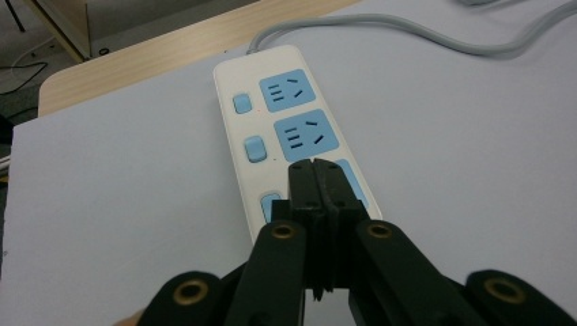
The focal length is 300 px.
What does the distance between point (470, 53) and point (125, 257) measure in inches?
12.10

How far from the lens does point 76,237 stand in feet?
0.65

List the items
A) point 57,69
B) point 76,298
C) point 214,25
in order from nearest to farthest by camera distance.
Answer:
1. point 76,298
2. point 214,25
3. point 57,69

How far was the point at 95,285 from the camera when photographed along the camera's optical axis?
0.590 ft

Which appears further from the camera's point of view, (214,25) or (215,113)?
(214,25)

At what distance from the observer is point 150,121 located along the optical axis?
0.25m

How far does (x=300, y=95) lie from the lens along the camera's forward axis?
20.4 cm

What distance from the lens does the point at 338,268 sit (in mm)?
79

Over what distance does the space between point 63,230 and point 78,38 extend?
5.276 ft

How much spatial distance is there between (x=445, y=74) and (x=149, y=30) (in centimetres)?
169.4

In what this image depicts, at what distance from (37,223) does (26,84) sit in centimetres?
163.9

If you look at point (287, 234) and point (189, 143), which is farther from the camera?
point (189, 143)

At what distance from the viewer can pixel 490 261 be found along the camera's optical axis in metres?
0.17

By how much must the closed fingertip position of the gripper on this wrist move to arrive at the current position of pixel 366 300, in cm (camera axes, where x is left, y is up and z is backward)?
(-0.9, -2.5, 4.5)

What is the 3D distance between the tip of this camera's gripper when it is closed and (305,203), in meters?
0.03

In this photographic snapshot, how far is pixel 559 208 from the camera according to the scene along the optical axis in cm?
17.8

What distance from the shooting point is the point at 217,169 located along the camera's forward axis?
0.708 ft

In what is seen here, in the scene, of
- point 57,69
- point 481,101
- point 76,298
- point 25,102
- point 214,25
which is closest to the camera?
point 76,298

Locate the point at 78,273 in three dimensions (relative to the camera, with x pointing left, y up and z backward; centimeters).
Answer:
(13.3, -7.0, -18.5)

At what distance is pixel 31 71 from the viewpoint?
1.44 m

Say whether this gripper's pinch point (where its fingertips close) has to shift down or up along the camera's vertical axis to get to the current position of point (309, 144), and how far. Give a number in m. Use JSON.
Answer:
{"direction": "up", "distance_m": 0.019}

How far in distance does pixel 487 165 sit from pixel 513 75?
94 millimetres

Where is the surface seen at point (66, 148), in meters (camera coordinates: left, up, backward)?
(0.182, 0.012, -0.240)

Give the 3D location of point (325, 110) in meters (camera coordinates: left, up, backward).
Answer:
(-0.025, 0.035, -0.196)

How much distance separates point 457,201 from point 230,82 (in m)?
0.18

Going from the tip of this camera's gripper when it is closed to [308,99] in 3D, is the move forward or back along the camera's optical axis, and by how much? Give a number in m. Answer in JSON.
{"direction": "forward", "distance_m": 0.088}

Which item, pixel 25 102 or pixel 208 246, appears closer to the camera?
pixel 208 246
